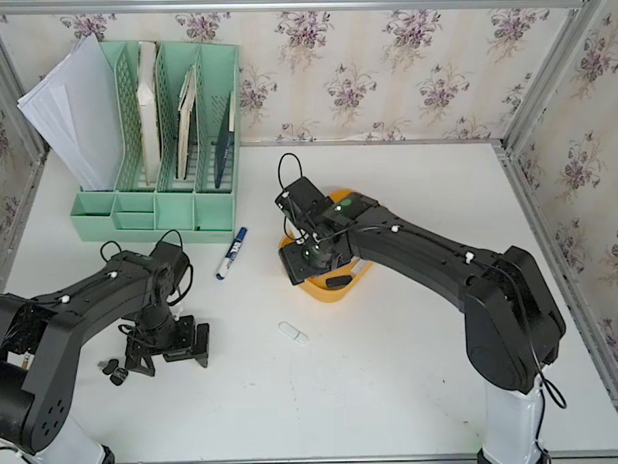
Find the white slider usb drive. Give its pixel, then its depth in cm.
(255, 386), 85.9 cm
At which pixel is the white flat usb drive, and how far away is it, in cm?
(347, 333), 92.3 cm
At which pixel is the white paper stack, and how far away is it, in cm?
(76, 107), 97.1 cm
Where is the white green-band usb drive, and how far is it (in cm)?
(299, 318), 93.0 cm
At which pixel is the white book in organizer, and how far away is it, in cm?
(148, 89), 94.5 cm
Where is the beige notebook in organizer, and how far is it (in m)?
(188, 92), 1.030 m
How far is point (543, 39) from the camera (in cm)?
105.7
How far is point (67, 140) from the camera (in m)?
0.97
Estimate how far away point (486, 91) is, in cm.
116.9
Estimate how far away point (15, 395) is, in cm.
45.5
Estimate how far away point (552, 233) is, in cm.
112.7
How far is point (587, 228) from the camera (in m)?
1.03
